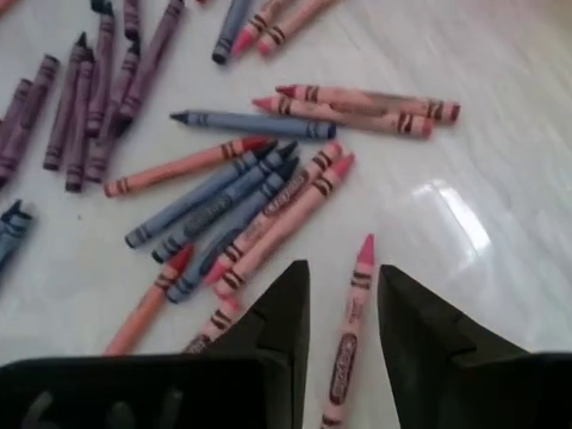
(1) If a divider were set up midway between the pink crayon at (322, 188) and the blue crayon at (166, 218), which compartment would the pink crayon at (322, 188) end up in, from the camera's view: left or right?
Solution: right
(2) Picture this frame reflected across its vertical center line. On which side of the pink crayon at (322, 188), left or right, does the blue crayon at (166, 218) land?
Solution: right
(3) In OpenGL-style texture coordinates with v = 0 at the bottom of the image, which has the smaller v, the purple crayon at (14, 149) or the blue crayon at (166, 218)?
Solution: the blue crayon
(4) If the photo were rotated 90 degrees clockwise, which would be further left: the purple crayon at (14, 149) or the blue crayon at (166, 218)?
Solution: the blue crayon
